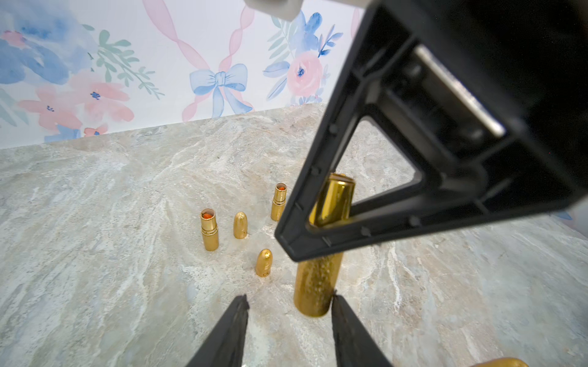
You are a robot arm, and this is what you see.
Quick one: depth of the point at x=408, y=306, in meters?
0.261 meters.
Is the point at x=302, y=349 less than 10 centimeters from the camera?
No.
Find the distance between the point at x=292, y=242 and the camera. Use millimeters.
83 millimeters.
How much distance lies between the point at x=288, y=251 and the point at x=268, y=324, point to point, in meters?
0.179 meters.
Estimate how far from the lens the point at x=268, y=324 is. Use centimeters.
22.1 centimeters.
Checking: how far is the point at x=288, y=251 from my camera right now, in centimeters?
8.4 centimeters.
